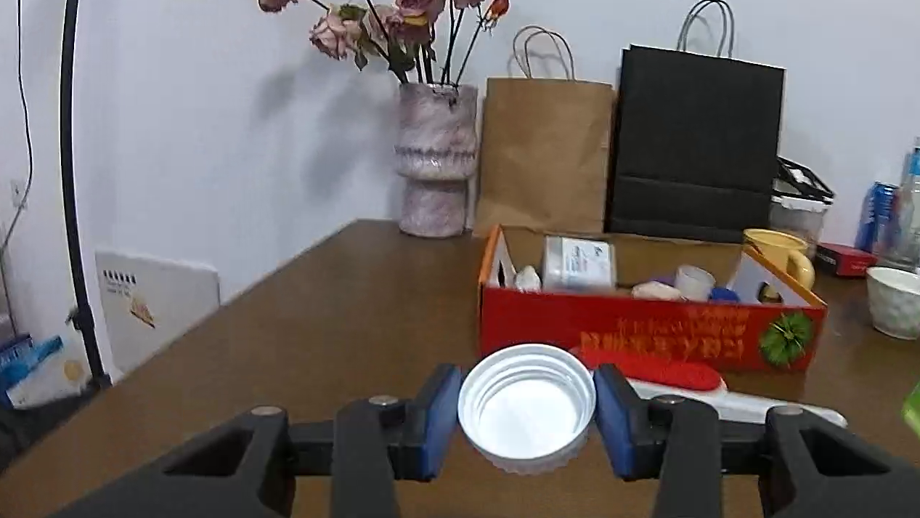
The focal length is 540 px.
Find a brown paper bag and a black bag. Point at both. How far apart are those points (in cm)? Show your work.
Brown paper bag: at (545, 131), depth ≈ 85.3 cm
Black bag: at (698, 124), depth ≈ 78.3 cm
Offset across the image ≈ 23.1 cm
Depth offset = 85.3 − 78.3 = 7.0 cm
Distance = √(offset across the image² + depth offset²) = √(23.1² + 7.0²) = 24.1 cm
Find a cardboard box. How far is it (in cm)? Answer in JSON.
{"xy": [751, 334], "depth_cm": 46.8}
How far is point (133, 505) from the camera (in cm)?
5.3
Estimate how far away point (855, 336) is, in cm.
58.1
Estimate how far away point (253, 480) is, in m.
0.07
